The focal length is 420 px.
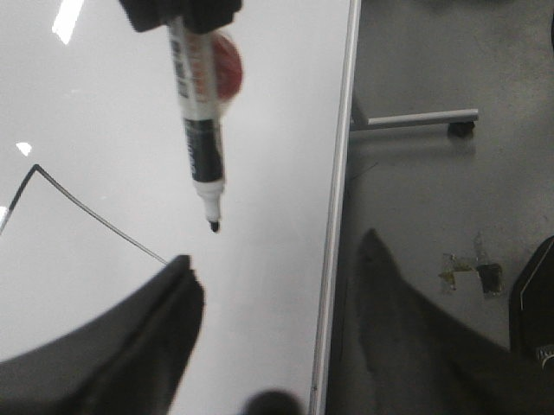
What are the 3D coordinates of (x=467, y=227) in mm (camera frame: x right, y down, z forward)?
(467, 97, 1050)

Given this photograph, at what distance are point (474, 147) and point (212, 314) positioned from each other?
97.4 centimetres

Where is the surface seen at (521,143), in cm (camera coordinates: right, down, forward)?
(61.2, -11.2, 107.5)

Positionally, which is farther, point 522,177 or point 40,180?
point 522,177

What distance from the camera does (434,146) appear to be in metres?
1.154

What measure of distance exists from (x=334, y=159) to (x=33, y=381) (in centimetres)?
37.3

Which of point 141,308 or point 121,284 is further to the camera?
point 121,284

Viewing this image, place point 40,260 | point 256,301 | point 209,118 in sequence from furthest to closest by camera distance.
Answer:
point 256,301, point 40,260, point 209,118

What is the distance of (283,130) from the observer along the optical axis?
41.7 cm

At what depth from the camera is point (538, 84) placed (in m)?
1.114

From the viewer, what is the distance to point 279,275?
381 millimetres

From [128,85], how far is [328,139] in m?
0.194

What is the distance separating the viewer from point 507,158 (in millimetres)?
1075

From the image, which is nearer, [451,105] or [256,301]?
[256,301]

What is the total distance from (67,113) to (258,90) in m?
0.170

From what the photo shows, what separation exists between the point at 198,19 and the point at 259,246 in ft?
0.874

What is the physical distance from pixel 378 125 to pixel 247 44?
0.841 meters

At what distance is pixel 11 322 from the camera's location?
0.997ft

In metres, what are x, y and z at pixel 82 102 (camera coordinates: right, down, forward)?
(-0.163, -0.072, 0.357)

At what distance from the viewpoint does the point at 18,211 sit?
1.076 feet

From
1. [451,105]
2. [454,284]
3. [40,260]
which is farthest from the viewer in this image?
[451,105]

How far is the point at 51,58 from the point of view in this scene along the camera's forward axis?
366 millimetres

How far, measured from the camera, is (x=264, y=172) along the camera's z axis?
399mm
